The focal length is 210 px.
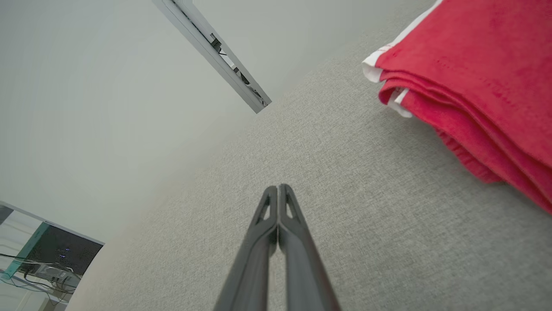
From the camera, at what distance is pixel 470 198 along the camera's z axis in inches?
4.72

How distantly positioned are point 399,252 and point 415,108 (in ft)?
0.275

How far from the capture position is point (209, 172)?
0.366m

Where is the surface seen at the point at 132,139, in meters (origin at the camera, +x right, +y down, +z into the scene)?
(-0.483, -0.109, 0.711)

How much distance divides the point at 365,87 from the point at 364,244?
174 mm

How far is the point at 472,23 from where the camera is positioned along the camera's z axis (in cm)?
11.1

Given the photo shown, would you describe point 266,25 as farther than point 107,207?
No

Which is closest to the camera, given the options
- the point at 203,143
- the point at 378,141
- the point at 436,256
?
the point at 436,256

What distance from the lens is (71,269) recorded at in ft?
4.411

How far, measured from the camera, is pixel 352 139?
197 mm

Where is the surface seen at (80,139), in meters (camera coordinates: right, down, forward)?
(-0.642, -0.106, 0.683)

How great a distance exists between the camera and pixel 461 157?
0.371 ft

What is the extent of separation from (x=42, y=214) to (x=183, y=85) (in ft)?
2.719

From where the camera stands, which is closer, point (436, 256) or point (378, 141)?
point (436, 256)

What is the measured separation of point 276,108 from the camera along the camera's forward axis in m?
0.362

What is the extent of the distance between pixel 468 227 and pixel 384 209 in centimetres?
4.5

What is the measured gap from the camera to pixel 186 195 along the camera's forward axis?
372mm

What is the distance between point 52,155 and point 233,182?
2.686ft

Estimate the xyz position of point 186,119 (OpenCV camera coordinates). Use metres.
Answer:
(-0.291, -0.172, 0.695)

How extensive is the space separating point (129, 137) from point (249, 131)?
1.833 feet

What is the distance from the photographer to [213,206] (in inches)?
11.13

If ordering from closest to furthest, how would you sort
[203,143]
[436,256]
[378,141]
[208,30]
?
[436,256] < [378,141] < [208,30] < [203,143]
